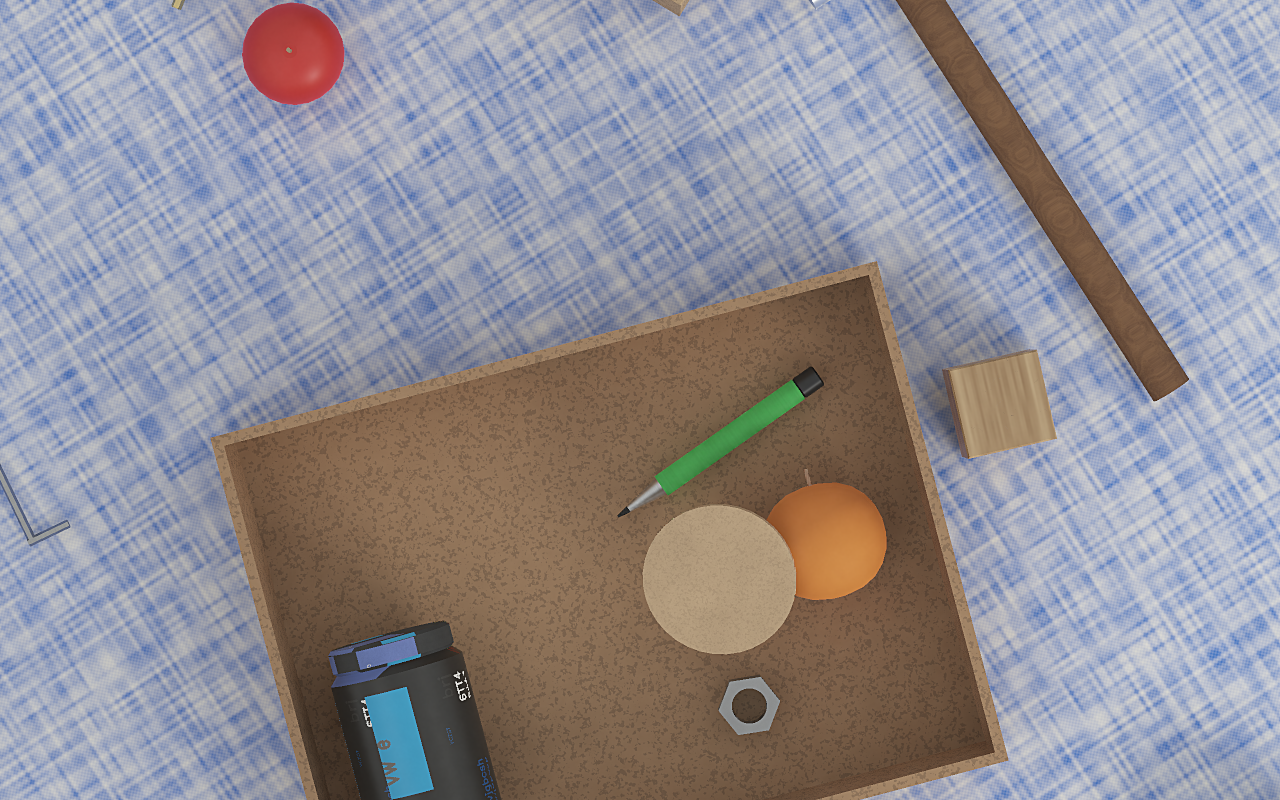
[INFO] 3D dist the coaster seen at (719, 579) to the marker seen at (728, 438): 0.09 meters
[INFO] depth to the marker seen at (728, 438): 2.61 meters
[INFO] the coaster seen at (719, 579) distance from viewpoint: 2.56 meters
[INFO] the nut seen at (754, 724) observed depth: 2.61 meters
